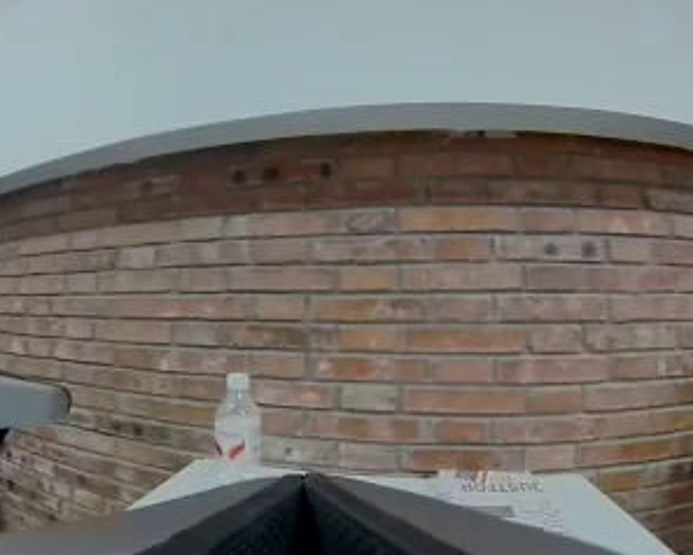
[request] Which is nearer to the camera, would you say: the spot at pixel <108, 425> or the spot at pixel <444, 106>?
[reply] Looks like the spot at pixel <444, 106>.
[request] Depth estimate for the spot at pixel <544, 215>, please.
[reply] I'd estimate 0.675 meters.
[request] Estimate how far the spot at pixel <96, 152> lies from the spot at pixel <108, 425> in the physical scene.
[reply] They're about 0.666 meters apart.
